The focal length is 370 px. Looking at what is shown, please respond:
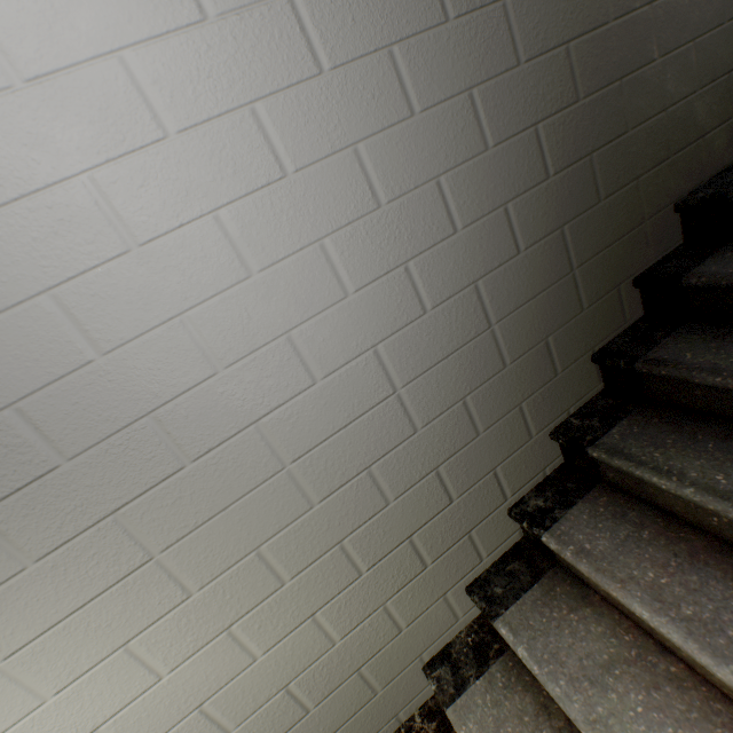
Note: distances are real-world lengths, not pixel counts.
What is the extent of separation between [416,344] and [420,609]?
1.01m

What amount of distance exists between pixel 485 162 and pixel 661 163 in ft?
2.72

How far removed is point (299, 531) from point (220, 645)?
0.40 meters

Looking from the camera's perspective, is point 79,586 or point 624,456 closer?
point 79,586

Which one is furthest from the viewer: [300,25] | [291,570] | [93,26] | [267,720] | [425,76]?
[267,720]

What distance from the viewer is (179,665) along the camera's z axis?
105 cm

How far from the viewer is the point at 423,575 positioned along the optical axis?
4.40 ft

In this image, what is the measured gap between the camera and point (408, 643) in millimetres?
1380

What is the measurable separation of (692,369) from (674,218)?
723mm

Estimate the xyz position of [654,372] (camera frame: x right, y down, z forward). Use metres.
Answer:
(0.98, 0.02, 1.25)

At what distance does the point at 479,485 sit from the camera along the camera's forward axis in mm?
1361

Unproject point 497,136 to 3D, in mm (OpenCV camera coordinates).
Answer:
(397, -696, 1110)

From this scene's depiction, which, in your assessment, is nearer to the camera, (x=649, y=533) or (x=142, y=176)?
(x=142, y=176)

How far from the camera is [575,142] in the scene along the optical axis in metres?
1.22

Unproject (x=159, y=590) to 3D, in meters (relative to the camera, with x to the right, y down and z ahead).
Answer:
(-0.56, 0.60, 0.99)

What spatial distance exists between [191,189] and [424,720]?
1.98 m

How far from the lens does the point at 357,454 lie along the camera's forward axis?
1.14 metres

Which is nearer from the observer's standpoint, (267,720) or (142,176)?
(142,176)

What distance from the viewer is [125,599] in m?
0.96

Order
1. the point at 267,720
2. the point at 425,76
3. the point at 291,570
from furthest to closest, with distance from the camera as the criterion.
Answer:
the point at 267,720
the point at 291,570
the point at 425,76

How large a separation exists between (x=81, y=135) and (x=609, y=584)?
5.70 feet

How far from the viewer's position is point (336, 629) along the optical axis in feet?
4.07

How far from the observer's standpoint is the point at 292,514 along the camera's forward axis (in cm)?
110
